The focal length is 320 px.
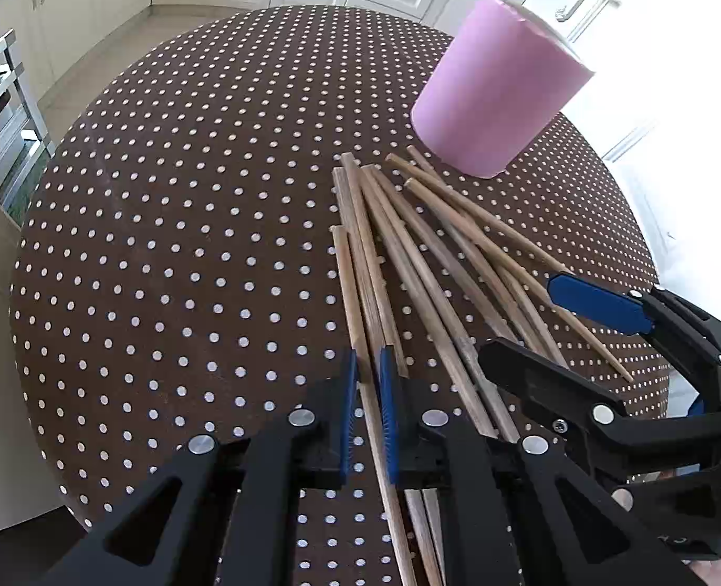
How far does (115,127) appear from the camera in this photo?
0.14m

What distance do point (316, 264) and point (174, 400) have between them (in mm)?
90

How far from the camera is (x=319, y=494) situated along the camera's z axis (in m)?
0.12

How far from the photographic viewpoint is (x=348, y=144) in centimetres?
18.3

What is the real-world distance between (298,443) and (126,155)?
17.3 centimetres

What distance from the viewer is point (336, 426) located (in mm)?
82

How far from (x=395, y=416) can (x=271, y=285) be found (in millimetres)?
83

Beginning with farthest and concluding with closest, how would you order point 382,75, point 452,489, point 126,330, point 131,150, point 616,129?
1. point 616,129
2. point 382,75
3. point 131,150
4. point 126,330
5. point 452,489

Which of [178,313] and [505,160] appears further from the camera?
[505,160]

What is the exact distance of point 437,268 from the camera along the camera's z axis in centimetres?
17.7

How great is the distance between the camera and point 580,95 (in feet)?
1.52

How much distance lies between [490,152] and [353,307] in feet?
0.46

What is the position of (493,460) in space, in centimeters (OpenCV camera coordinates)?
(3.3, 4.3, 6.9)

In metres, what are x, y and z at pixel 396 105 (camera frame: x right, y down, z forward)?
(0.026, -0.138, 0.211)

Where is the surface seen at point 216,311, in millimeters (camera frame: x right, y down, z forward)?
(-62, 8, 131)

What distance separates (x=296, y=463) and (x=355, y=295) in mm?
90

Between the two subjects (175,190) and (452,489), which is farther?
(175,190)

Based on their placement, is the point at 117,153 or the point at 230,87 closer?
the point at 117,153

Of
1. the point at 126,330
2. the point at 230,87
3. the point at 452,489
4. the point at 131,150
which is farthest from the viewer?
the point at 230,87

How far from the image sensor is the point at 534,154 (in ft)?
0.83

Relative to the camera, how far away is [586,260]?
22.7cm

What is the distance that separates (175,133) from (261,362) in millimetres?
138

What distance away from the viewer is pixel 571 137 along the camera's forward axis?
30.7 centimetres
